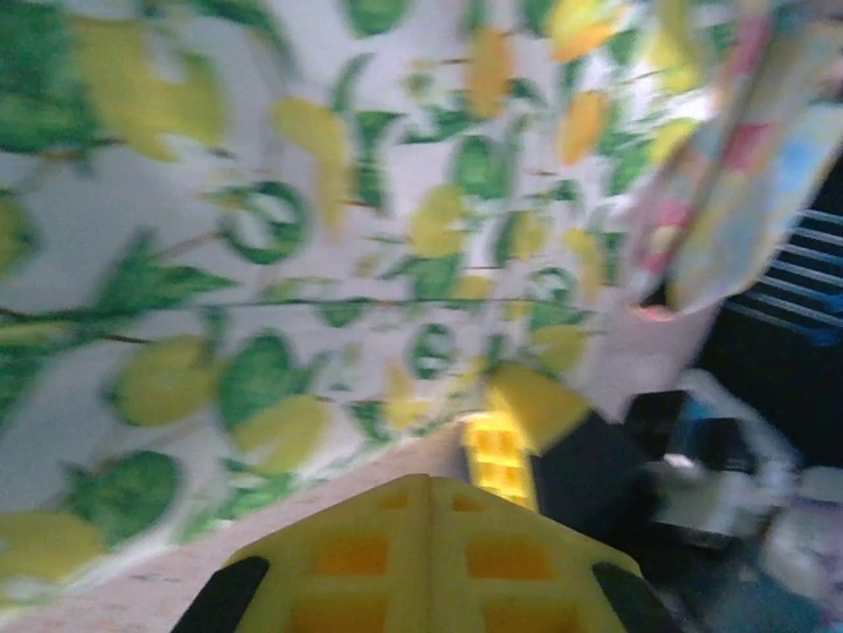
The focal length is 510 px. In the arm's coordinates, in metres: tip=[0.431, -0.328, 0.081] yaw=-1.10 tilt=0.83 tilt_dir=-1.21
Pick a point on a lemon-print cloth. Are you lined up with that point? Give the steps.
Lemon-print cloth: at (287, 218)
Where the gripper would land, going straight down: (274, 384)
Gap right in the picture ≈ 0.011 m
Gap up in the picture ≈ 0.038 m
Picture right, in the arm's axes = (cos(yaw), sin(yaw)) = (cos(-1.10), sin(-1.10)) = (0.454, -0.891)
Picture up, in the arm's axes = (-sin(yaw), cos(yaw)) = (0.891, 0.454)
Move = gap right × picture right + gap up × picture up = 0.011 × (0.454, -0.891) + 0.038 × (0.891, 0.454) = (0.039, 0.007) m
New position = tip + move = (0.431, -0.328) + (0.039, 0.007) = (0.470, -0.321) m
Length of the move = √(0.039² + 0.007²) = 0.040 m
Lined up (within 0.02 m)? 0.040 ≥ 0.02, so no
